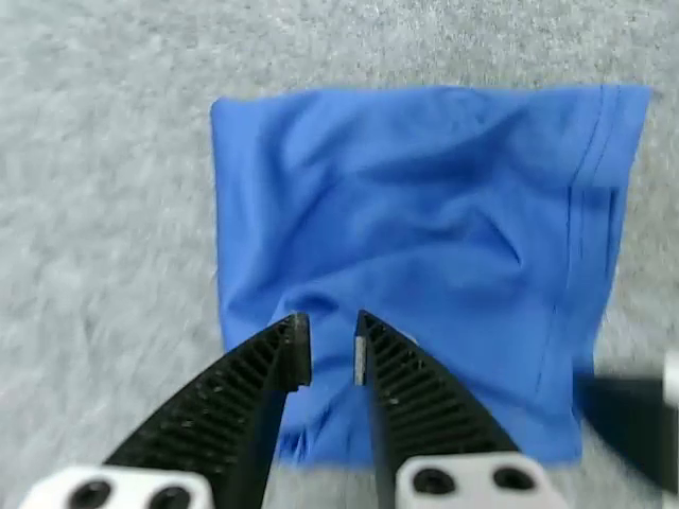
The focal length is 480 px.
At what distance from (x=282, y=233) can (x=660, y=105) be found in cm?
21.9

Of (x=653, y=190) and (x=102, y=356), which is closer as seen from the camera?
(x=102, y=356)

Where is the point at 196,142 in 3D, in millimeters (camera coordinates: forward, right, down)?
(214, -58, -47)

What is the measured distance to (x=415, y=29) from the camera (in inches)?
9.25

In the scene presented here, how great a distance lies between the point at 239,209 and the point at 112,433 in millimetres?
104

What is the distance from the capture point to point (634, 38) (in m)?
0.26

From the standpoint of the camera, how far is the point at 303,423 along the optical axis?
0.591ft

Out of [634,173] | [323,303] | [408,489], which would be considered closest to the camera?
[408,489]

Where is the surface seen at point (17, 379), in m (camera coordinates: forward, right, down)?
(0.191, -0.123, 0.051)

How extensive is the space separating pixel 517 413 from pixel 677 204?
0.15 metres

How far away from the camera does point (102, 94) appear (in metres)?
0.21

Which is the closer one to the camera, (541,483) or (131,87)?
(541,483)

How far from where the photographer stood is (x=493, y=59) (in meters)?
0.24

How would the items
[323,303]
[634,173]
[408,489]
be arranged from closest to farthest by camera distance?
[408,489] < [323,303] < [634,173]

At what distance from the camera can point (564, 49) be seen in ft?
0.81

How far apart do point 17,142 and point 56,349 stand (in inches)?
3.45

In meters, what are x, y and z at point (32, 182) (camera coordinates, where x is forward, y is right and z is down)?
(0.202, -0.123, -0.028)

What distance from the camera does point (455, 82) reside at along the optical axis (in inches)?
9.27

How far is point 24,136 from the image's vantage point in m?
0.20

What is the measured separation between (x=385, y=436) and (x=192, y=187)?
0.15m

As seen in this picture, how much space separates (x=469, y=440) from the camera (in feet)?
0.28

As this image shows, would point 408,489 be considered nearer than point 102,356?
Yes

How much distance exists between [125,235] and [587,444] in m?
0.23
